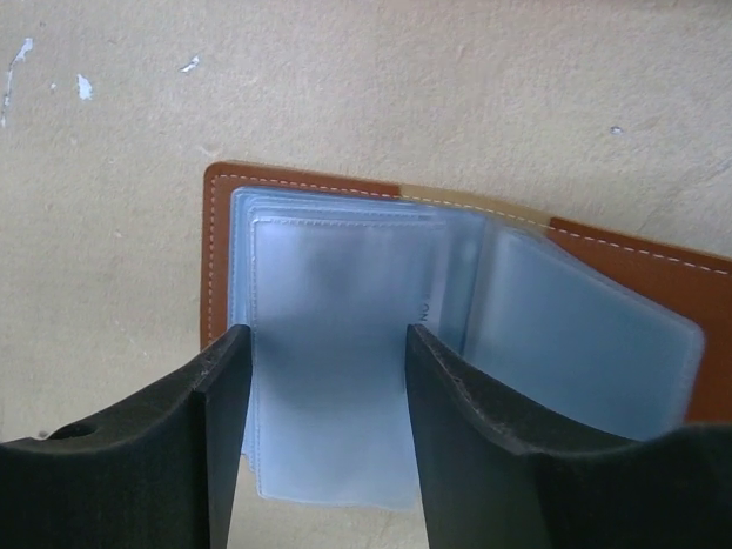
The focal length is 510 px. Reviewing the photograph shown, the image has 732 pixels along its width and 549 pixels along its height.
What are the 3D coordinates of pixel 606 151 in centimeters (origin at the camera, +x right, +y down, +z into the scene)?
(6.2, -3.2, 13.7)

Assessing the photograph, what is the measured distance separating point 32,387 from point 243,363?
12.5 cm

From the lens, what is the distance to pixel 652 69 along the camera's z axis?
12.9 cm

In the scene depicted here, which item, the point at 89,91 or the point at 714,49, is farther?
the point at 89,91

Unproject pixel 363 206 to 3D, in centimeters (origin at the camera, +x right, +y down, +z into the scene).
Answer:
(-0.1, -2.0, 14.8)

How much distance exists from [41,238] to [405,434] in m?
0.143

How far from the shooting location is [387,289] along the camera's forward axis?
15.4cm

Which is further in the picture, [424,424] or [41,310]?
[41,310]

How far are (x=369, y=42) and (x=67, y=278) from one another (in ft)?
0.427

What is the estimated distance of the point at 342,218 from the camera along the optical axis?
14.8cm

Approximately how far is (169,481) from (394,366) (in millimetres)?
98

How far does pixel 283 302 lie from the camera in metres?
0.157

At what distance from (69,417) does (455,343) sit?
15.6cm

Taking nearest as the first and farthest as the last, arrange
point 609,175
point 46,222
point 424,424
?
point 424,424 < point 609,175 < point 46,222

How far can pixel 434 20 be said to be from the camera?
0.132 metres

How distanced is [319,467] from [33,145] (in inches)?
5.72

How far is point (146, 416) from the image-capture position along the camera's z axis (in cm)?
7.9

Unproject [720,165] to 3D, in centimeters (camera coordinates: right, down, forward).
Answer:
(8.9, -2.7, 13.4)

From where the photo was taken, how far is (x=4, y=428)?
0.205 m

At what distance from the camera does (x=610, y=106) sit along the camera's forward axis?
0.133 meters

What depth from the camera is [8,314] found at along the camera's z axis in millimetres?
184

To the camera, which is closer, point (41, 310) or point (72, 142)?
point (72, 142)

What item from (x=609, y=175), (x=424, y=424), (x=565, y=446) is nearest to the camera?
(x=565, y=446)
